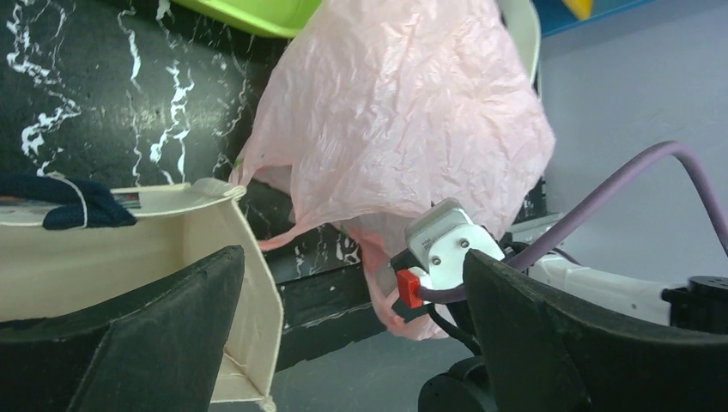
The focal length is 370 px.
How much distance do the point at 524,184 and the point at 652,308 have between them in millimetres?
198

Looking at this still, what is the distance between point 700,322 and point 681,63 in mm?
507

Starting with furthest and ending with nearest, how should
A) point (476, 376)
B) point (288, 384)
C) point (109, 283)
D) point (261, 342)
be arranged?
point (288, 384)
point (109, 283)
point (261, 342)
point (476, 376)

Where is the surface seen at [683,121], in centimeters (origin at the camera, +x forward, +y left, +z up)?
(64.5, -57.5, 15.5)

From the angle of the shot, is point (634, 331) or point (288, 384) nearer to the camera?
point (634, 331)

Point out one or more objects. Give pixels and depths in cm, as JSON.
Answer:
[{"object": "bag", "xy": [404, 112], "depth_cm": 36.2}]

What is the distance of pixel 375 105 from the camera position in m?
0.335

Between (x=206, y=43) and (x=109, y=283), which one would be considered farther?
(x=206, y=43)

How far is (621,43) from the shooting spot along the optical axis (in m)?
0.703

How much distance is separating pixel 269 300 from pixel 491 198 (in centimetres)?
34.2

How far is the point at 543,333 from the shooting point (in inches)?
3.32

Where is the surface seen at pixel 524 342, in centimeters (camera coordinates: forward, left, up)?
(9.4, -4.3, -3.4)

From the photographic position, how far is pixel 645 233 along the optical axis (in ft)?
2.372

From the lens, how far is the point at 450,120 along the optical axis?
0.412 metres

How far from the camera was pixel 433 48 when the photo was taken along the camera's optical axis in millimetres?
354

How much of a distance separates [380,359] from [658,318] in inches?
14.88

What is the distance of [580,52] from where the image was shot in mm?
767

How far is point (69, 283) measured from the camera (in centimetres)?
37.4
